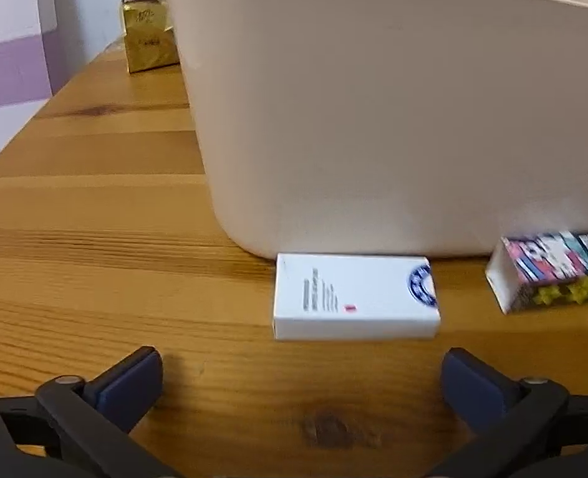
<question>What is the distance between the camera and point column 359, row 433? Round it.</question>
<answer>It's 0.14 m away.</answer>
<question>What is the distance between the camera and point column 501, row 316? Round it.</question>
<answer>It's 0.17 m away.</answer>
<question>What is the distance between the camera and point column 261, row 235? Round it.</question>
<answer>It's 0.17 m away.</answer>
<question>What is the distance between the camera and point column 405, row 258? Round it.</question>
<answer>It's 0.17 m away.</answer>
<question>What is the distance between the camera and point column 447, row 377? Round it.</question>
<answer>It's 0.13 m away.</answer>
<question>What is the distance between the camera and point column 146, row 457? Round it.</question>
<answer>It's 0.07 m away.</answer>
